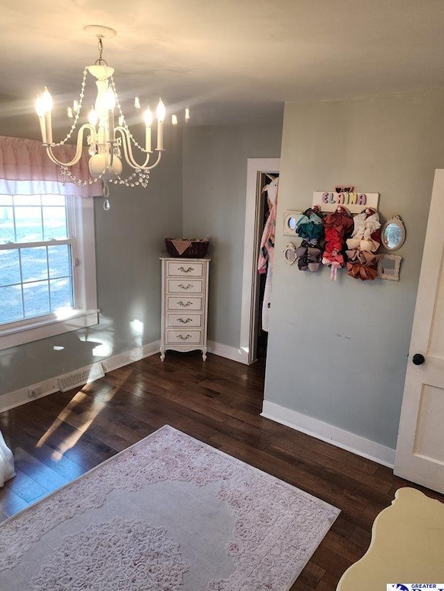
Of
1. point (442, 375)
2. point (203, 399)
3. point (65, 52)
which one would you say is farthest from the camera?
point (203, 399)

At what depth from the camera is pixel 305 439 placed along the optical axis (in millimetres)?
3147

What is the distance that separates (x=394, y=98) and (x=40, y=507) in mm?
3205

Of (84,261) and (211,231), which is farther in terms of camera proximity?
(211,231)

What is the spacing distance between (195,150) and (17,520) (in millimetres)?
3590

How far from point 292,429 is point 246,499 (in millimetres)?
882

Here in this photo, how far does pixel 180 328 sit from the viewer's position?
445 centimetres

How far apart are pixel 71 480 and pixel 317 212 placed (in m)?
2.38

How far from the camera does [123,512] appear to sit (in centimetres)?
238

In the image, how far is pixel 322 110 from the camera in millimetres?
2778

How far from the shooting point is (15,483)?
8.48 feet

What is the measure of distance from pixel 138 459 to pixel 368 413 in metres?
1.63

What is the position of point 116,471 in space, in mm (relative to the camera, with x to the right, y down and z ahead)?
(-688, 1147, 2714)

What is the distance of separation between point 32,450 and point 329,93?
3105 millimetres

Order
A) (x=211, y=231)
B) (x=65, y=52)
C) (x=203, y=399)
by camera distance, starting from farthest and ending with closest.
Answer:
(x=211, y=231), (x=203, y=399), (x=65, y=52)

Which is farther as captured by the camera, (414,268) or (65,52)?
(414,268)

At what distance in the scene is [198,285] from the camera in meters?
4.36

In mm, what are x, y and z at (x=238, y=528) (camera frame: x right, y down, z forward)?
(93, 1279, 2289)

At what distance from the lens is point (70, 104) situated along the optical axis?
3150mm

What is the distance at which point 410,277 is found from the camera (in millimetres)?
2581

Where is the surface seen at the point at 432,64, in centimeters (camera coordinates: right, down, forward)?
(100, -110, 192)

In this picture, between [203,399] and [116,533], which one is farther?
[203,399]

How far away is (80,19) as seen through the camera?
1557 mm
